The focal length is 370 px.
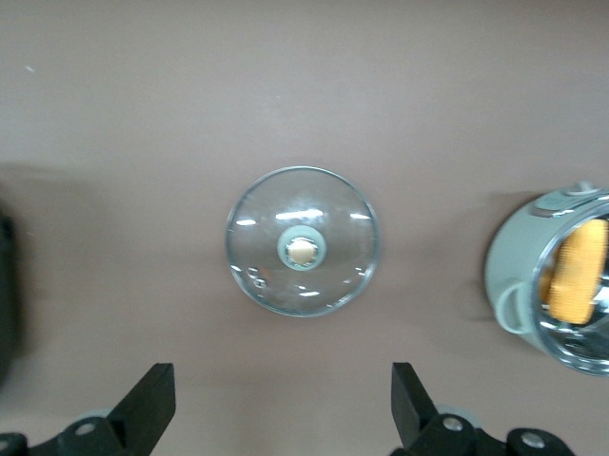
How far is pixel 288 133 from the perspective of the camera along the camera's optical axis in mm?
554

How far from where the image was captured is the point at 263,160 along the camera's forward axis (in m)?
0.560

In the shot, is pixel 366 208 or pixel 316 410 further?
pixel 316 410

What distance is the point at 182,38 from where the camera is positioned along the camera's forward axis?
0.530m

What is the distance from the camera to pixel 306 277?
59.1cm

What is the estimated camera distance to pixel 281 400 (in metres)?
0.624

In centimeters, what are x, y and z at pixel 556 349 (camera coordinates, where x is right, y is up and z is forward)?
(33.2, -15.7, 48.8)

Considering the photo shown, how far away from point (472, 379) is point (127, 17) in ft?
2.574

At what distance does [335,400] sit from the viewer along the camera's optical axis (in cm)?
62.6

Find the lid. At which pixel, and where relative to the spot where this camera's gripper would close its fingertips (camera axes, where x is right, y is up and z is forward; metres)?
[302, 239], offset (0.002, 0.051, 0.389)

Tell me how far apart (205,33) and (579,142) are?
0.589 metres

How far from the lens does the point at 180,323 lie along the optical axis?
0.599 m

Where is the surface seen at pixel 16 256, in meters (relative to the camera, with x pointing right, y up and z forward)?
(-0.459, -0.038, 0.576)

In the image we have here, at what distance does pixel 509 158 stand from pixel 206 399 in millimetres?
628

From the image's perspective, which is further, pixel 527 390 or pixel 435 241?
pixel 527 390

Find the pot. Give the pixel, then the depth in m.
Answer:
(510, 275), 0.505 m

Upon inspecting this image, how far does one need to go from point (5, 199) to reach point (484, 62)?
75.6 cm

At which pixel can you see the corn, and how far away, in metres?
[576,274], 0.505 metres

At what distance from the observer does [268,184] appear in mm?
565

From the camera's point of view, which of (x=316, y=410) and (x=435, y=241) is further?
(x=316, y=410)
